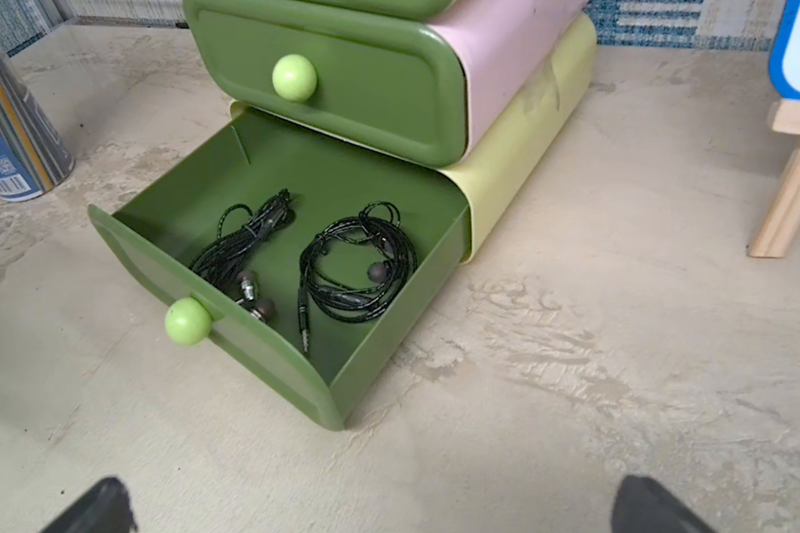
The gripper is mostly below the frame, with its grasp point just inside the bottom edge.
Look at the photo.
Query: The bottom drawer at (259, 157): still ahead of the fingertips after they advance 600 mm in the direction they face?
(A) Yes (B) No
Result: B
Query: In this wrist-cam shot, is the bottom drawer at (259, 157) right of the fingers?
(A) Yes (B) No
Result: B
